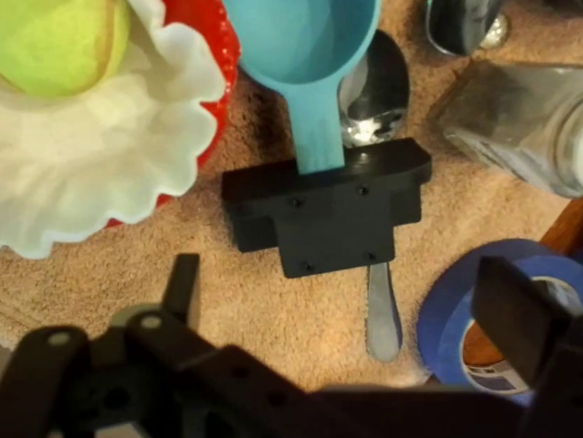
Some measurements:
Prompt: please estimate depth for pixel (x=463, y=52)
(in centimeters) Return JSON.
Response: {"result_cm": 25.7}

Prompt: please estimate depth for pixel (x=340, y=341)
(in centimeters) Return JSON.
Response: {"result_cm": 32.8}

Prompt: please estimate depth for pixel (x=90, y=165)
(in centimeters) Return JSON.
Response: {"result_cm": 22.2}

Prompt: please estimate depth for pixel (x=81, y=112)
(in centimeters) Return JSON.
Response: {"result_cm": 22.8}

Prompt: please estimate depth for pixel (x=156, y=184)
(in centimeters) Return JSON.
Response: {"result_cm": 18.9}

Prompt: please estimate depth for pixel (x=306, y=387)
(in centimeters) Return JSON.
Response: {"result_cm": 33.5}

